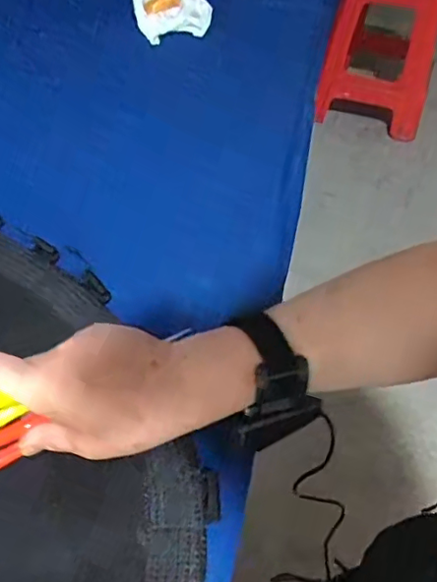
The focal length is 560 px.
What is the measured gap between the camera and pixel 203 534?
36.5 cm

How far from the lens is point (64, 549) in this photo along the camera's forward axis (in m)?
0.363

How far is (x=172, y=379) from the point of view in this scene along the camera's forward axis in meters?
0.346

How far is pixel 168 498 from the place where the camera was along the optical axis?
1.237 feet

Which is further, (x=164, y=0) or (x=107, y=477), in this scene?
(x=164, y=0)

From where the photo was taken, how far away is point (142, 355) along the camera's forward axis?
34.9 cm

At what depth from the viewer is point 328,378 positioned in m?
0.374

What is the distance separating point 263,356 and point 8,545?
0.706 ft

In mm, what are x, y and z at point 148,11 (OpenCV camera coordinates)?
(-111, -439, 898)

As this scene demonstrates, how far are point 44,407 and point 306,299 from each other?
0.601 ft

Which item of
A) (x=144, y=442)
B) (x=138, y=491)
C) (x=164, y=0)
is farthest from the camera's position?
(x=164, y=0)

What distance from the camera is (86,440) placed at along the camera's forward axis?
0.349 m

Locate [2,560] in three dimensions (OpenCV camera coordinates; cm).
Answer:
(-14.4, 18.1, 36.2)

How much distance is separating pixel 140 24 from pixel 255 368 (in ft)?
2.426

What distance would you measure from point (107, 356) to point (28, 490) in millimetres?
127

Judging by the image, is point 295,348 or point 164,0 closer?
point 295,348

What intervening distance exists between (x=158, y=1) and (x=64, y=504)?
79.9cm

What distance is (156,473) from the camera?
38.6 centimetres

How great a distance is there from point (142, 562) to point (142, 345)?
0.140m

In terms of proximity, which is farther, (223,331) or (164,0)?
(164,0)

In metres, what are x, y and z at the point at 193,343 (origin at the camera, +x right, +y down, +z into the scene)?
(-0.016, 0.035, 0.363)

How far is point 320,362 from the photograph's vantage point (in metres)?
0.366

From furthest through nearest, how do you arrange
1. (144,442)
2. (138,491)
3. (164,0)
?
(164,0)
(138,491)
(144,442)
